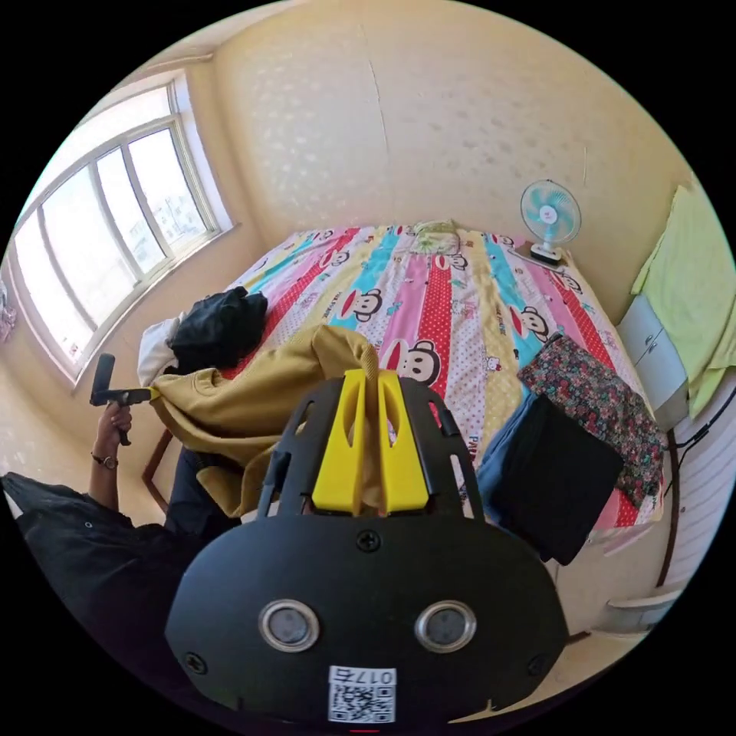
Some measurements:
d_depth(the surface at <391, 260>, the surface at <384, 350>) (inches):
14.1
d_depth(the surface at <424, 495>, the surface at <399, 568>) (inches):
0.9
d_depth(the surface at <228, 254>, the surface at <277, 319>) (inches):
21.7
